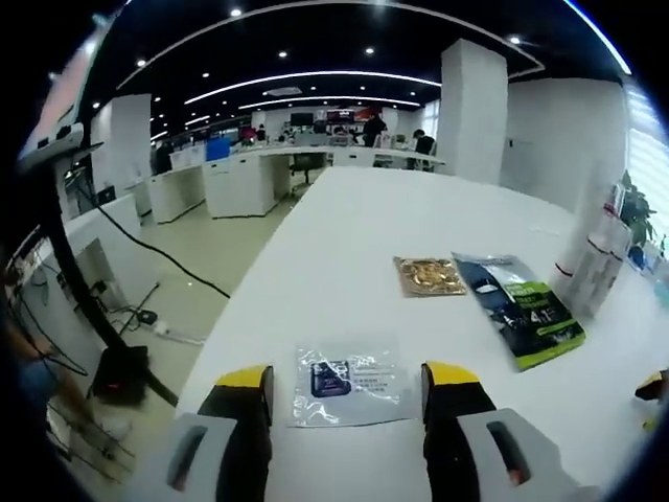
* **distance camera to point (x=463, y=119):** 181 cm
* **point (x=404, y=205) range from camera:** 39 cm
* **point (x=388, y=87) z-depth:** 392 cm
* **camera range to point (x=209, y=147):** 198 cm
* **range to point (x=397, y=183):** 57 cm
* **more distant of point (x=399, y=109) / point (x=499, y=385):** Point (x=399, y=109)
